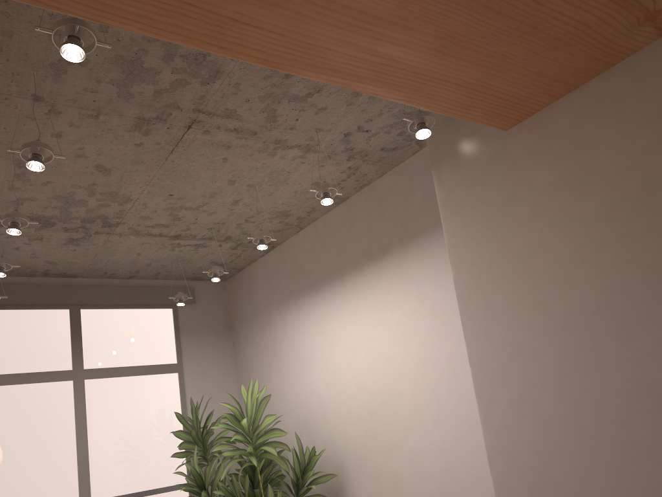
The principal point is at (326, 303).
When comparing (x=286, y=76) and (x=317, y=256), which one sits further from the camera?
(x=317, y=256)

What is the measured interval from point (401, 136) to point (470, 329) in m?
1.60

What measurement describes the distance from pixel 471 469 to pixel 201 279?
3792mm

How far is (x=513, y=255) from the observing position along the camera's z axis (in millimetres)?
2448

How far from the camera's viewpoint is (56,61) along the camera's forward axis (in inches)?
99.5

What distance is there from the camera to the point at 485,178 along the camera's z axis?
8.43 feet

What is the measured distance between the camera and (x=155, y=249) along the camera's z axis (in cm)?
513

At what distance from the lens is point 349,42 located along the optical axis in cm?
174

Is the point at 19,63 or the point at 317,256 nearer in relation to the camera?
the point at 19,63

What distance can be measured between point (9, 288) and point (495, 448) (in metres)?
4.60

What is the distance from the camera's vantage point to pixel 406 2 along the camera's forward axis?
1606 mm

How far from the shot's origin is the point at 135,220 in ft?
14.5

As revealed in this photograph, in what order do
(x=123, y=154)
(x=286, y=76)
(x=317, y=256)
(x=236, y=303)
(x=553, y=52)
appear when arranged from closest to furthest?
(x=553, y=52), (x=286, y=76), (x=123, y=154), (x=317, y=256), (x=236, y=303)

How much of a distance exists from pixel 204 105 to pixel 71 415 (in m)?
3.52

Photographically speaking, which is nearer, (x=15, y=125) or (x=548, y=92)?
(x=548, y=92)

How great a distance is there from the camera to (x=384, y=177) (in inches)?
167

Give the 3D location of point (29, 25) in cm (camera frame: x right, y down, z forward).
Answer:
(-120, -112, 230)

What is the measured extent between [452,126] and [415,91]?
73 cm

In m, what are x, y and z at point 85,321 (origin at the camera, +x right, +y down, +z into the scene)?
(-2.35, 0.17, 5.56)

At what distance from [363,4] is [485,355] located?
5.16 ft

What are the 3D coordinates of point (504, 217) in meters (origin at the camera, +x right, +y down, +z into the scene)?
(0.77, -0.38, 2.49)

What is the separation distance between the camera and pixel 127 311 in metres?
5.81

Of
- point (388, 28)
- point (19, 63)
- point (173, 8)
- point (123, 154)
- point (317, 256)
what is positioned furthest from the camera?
point (317, 256)
